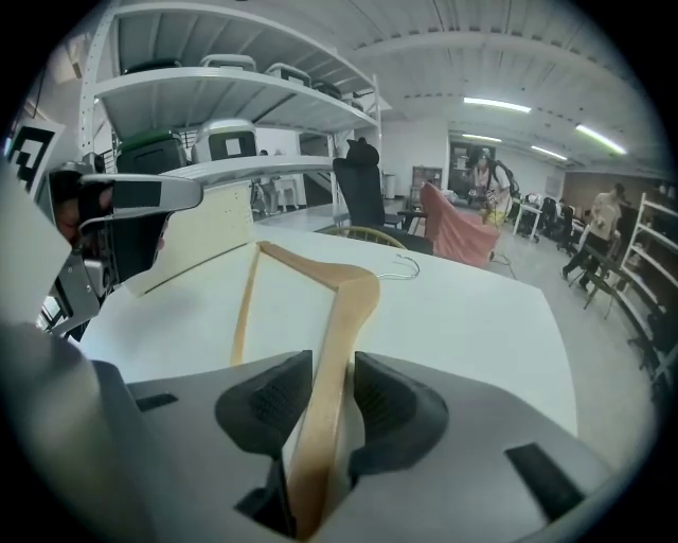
Point column 286, row 191 vs point column 471, row 216, which is nearer the lens?
Answer: point column 471, row 216
Tell me if point column 448, row 155 is beyond 170 centimeters from the camera.
Answer: yep
Point column 370, row 176 to point column 319, row 212, how far, in centimeters?
Answer: 54 centimeters
